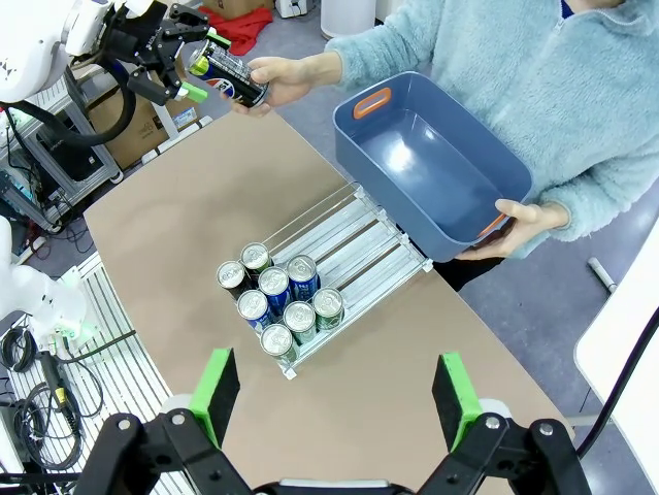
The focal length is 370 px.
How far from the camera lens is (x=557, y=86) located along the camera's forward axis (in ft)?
1.419

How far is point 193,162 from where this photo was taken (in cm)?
90.5

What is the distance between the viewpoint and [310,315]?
1.954 feet

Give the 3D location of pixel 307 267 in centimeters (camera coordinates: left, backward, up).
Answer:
(3.7, -63.1, -3.4)

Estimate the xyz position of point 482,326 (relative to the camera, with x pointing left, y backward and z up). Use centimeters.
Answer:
(-32.1, -72.2, -16.5)

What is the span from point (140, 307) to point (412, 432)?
629mm

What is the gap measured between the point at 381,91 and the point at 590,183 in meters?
0.394

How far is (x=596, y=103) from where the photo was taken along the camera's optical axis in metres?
0.401

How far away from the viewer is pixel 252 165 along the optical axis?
2.939ft

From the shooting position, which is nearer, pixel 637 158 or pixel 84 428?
pixel 637 158

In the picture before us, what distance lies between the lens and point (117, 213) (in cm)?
84.4

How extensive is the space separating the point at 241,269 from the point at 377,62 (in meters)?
0.441

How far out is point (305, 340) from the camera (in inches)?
25.68

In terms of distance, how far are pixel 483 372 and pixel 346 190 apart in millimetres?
508

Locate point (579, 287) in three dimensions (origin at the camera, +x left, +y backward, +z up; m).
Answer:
(-1.371, -1.706, -0.211)

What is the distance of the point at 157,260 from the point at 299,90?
0.506 metres

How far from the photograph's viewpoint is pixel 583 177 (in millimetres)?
530

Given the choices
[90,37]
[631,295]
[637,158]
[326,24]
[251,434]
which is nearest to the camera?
[90,37]

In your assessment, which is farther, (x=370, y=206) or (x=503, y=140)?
(x=370, y=206)

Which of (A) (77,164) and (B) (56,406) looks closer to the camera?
(B) (56,406)

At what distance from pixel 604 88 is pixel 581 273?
1738 mm

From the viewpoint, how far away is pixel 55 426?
2.389ft

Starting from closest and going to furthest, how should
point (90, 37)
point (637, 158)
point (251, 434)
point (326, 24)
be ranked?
1. point (90, 37)
2. point (637, 158)
3. point (251, 434)
4. point (326, 24)
